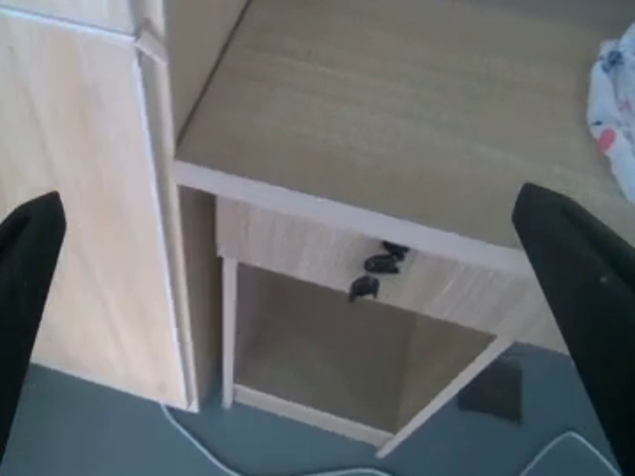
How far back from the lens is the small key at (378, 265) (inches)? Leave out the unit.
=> 17.7
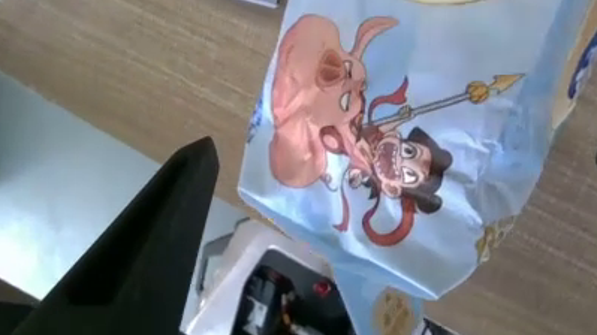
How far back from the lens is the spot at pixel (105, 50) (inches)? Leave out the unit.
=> 12.5
